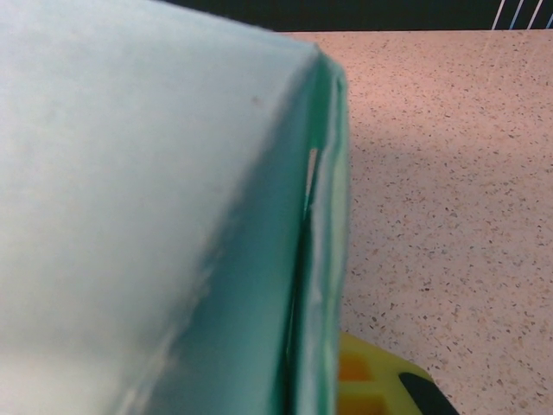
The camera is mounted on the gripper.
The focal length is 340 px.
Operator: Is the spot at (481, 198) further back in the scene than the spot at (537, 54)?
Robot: No.
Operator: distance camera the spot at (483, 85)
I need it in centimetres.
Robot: About 34.7 cm.
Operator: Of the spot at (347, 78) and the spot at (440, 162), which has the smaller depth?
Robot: The spot at (440, 162).
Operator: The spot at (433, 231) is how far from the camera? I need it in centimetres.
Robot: About 26.0 cm.
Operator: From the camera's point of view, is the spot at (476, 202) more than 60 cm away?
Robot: No.
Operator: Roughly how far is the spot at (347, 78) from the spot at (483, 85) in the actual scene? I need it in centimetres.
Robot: About 14.0 cm.
